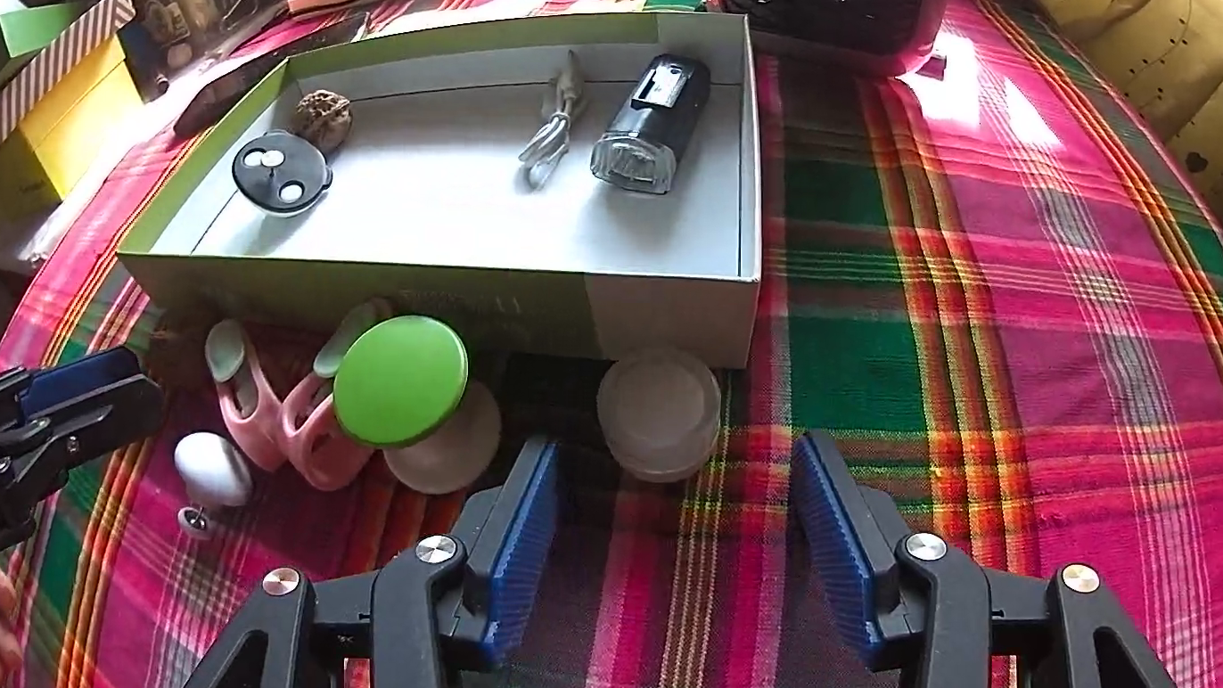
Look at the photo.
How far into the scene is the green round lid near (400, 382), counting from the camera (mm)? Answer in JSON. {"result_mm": 104}
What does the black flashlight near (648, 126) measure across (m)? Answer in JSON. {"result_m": 0.026}
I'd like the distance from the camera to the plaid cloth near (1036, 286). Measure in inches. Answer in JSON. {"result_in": 6.1}
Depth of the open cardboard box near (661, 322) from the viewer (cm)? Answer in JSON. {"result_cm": 12.4}
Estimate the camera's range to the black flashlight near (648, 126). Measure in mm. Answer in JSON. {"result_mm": 172}
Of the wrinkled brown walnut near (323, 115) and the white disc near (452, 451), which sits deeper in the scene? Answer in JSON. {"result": "wrinkled brown walnut"}
